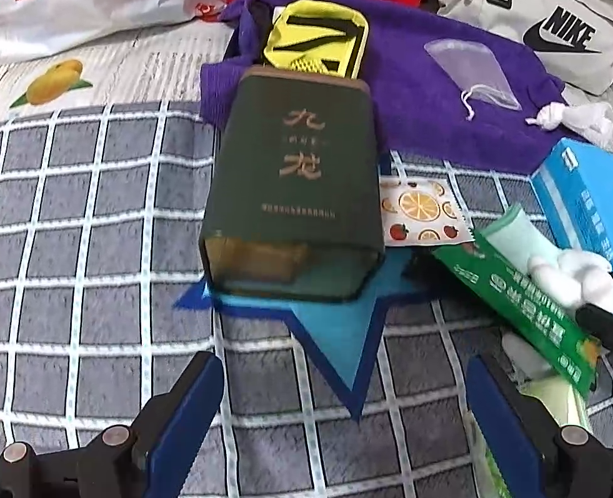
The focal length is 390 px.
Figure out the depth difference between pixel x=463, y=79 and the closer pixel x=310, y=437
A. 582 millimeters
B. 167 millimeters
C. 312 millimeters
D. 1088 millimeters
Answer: B
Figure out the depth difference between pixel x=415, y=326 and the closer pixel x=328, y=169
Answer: 31 millimeters
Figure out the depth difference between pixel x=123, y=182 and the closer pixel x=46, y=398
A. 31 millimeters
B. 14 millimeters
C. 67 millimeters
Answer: C
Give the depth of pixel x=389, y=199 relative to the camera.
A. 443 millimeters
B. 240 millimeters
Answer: B
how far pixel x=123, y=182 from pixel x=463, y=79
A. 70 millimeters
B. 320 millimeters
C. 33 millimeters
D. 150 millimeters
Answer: B
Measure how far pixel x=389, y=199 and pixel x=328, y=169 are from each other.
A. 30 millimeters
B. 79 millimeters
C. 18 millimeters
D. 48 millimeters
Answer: B
